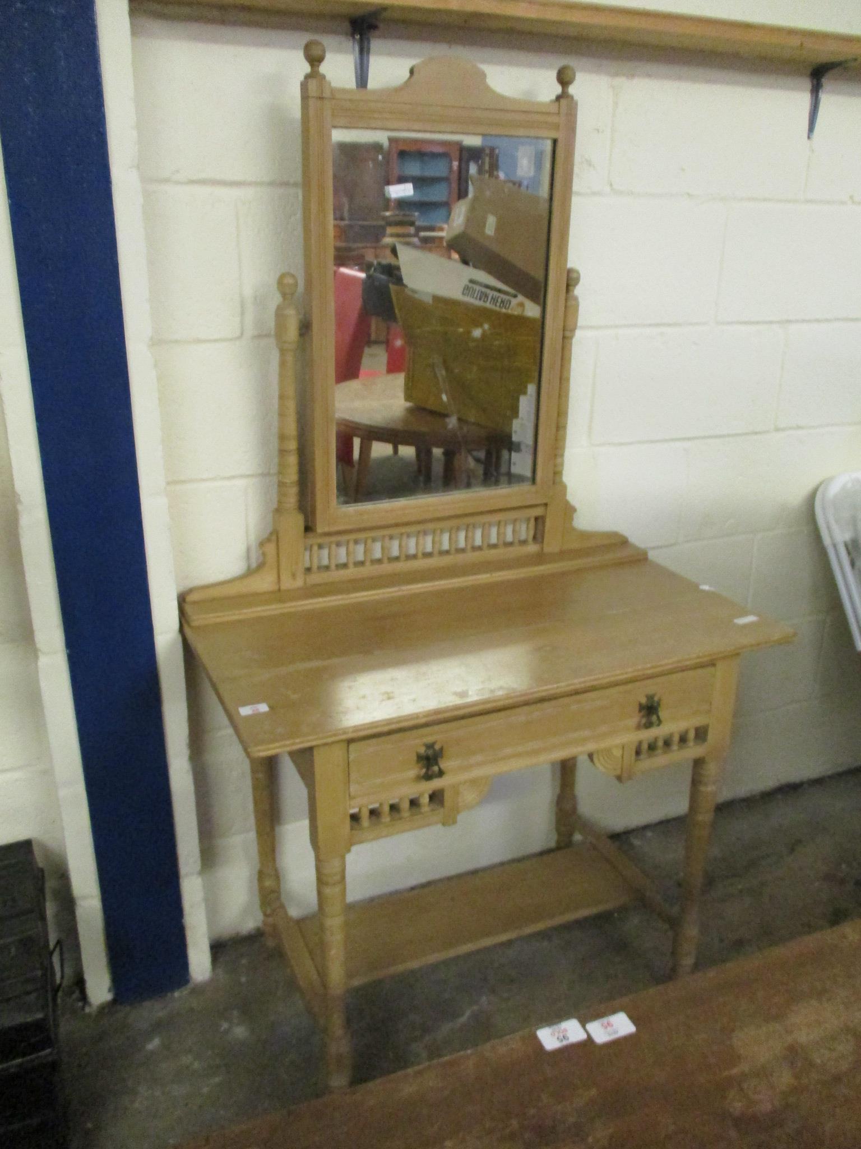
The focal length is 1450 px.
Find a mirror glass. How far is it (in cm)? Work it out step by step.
Position in the image: (435, 312)
Opposite edges: (428, 494), (445, 136)
Size in the image = √((445 − 428)² + (494 − 136)²) = 358 px
True size ≈ 57.0 cm
Distance = focal length × true size ÷ size in the image = 1450 × 57.0 ÷ 358 = 230.9 cm
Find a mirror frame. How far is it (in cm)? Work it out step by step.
Position in the image: (422, 113)
Opposite edges: (402, 523), (436, 58)
Size in the image = √((436 − 402)² + (523 − 58)²) = 466 px
True size ≈ 71.9 cm
Distance = focal length × true size ÷ size in the image = 1450 × 71.9 ÷ 466 = 223.7 cm
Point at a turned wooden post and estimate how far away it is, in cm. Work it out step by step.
Position in the image: (332, 897)
Opposite edges: (328, 746), (339, 1087)
Size in the image = √((339 − 328)² + (1087 − 746)²) = 341 px
True size ≈ 49.1 cm
Distance = focal length × true size ÷ size in the image = 1450 × 49.1 ÷ 341 = 208.8 cm
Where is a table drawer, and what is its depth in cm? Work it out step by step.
Position in the image: (535, 735)
Opposite edges: (349, 770), (711, 698)
Size in the image = √((711 − 349)² + (770 − 698)²) = 369 px
True size ≈ 54.4 cm
Distance = focal length × true size ÷ size in the image = 1450 × 54.4 ÷ 369 = 213.8 cm
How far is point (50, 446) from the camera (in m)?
2.108
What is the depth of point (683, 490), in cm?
276.6
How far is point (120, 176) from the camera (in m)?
2.047
